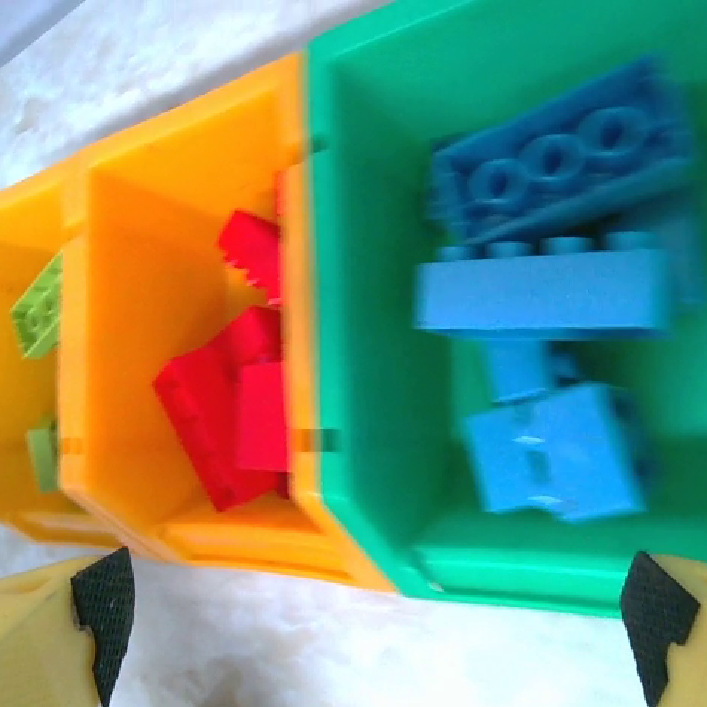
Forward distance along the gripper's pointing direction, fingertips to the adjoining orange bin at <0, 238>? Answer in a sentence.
To be level with the adjoining orange bin at <0, 238>, the gripper must still advance 23.6 cm.
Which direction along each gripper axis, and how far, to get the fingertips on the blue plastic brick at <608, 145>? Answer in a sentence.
Move the gripper 6.3 cm right, 5.7 cm up and 9.6 cm forward.
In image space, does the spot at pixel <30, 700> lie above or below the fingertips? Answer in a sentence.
The spot at pixel <30, 700> appears below the fingertips in the image.
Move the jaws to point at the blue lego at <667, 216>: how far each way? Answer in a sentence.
Depth aside, aligning with the blue lego at <667, 216> needs a move of 8.3 cm right and 3.8 cm up.
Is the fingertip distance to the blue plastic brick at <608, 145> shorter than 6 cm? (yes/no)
No
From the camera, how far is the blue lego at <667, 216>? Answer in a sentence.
The distance between the lens and the blue lego at <667, 216> is 16.4 cm.
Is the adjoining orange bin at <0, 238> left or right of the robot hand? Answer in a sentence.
To reach the adjoining orange bin at <0, 238>, the hand has to go left.
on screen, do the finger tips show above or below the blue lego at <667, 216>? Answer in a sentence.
In the frame, the finger tips are below the blue lego at <667, 216>.
